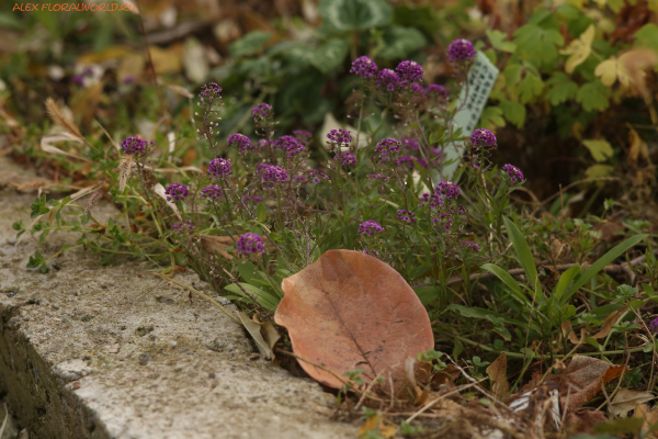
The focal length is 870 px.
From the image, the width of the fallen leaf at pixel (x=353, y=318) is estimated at 3 in.
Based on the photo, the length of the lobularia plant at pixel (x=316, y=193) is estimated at 13 in.
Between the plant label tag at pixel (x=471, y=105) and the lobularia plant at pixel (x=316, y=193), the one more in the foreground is the lobularia plant.
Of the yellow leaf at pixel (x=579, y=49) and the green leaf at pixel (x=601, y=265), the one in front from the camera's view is the green leaf.
